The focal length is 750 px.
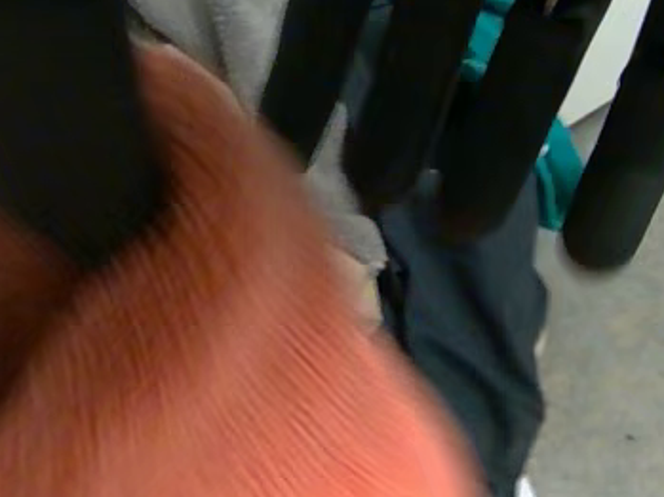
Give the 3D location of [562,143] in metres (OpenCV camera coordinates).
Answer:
(0.173, -0.078, 0.565)

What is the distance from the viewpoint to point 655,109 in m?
0.13

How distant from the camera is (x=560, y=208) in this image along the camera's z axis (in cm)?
57.5

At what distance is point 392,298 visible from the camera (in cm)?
46.3

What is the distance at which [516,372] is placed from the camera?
46.3 cm

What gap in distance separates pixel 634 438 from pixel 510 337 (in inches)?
10.46

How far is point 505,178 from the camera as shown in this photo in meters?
0.14

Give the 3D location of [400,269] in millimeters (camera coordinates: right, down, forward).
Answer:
(43, 13, 468)

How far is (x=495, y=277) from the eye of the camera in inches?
18.45

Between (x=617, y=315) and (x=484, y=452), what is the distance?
0.35m

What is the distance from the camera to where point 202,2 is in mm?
415

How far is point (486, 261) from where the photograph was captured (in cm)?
47.1

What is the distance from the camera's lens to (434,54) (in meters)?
0.14

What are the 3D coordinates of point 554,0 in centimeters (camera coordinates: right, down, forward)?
(4.0, -4.4, 13.4)
